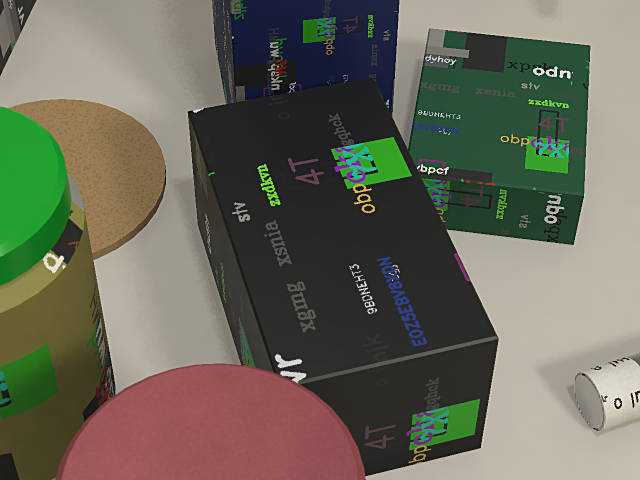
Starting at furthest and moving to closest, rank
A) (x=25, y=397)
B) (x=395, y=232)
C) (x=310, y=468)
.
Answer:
1. (x=395, y=232)
2. (x=25, y=397)
3. (x=310, y=468)

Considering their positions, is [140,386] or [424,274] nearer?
[140,386]

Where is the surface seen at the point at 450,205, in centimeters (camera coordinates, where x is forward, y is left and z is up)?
(51.5, -5.0, 1.3)

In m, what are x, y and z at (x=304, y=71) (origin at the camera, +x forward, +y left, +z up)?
(0.507, 0.006, 0.064)

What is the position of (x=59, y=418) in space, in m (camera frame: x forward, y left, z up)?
(0.423, 0.082, -0.056)

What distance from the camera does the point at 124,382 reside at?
0.475 meters

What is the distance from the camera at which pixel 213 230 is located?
1.571ft

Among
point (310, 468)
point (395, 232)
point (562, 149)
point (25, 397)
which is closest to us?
point (310, 468)

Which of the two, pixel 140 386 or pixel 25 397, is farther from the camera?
pixel 25 397

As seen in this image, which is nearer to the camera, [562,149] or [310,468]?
[310,468]

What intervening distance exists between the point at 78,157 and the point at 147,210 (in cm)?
4.3

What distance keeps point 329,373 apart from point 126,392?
0.261ft

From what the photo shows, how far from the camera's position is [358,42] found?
502mm

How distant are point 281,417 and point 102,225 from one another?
8.06 inches

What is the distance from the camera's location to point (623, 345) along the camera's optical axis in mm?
488

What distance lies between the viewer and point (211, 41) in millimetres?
604

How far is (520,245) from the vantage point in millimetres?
521

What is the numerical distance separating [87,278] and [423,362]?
10.5 cm

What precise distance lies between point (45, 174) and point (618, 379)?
202 millimetres

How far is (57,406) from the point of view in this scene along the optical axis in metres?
0.419

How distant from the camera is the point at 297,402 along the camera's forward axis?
0.340 meters

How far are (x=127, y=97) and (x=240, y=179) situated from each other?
139mm

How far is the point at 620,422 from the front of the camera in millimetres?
454
